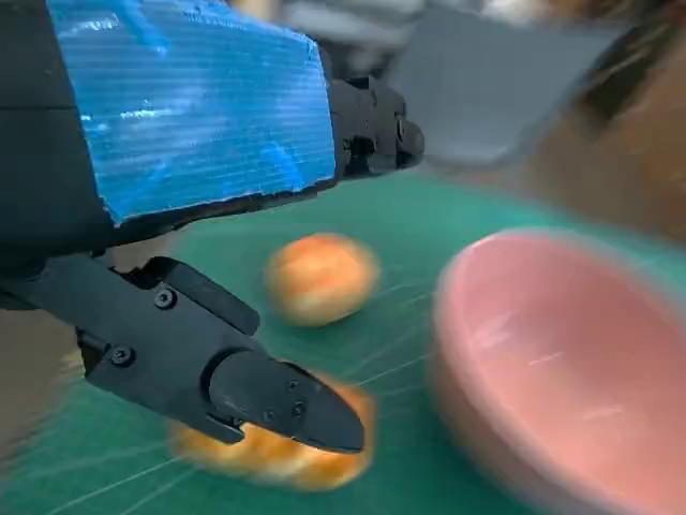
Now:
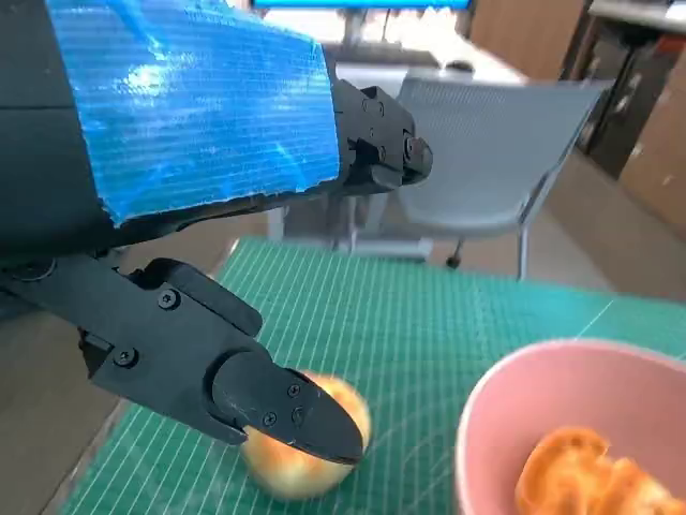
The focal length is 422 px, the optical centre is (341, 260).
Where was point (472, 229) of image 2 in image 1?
[465, 158]
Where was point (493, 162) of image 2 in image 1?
[497, 94]
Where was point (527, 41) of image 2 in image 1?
out of view
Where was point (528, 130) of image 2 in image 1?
[537, 66]
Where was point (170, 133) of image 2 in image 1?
on the gripper
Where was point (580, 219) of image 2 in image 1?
[567, 168]
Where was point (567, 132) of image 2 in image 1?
[572, 74]
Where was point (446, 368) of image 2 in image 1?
[433, 255]
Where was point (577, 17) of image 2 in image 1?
out of view
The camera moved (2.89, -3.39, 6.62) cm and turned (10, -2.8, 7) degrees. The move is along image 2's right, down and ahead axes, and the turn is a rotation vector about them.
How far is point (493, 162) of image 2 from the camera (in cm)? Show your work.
Same point in image 1: (497, 94)
Lens distortion: small
With the camera's turn undone = (497, 94) rotated by (-10, 2.8, -7) degrees = (495, 154)
Shift in y = 154 - 162 = -8 px, too small to triangulate
Estimated depth ≈ 85.8 cm
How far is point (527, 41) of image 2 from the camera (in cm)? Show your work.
Same point in image 1: out of view, so can't triangulate
Estimated depth ≈ 241.5 cm
